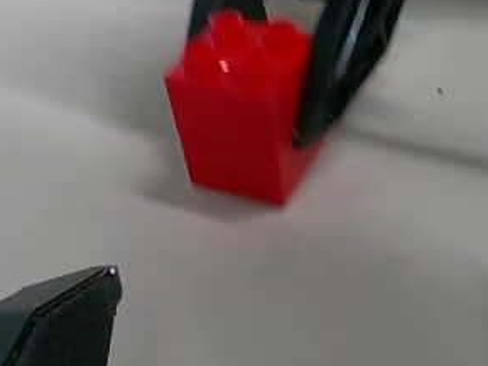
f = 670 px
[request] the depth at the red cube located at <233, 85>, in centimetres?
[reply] 17.0
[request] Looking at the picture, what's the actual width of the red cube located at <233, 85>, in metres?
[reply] 0.034
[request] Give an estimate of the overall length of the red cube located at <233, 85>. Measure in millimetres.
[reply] 52
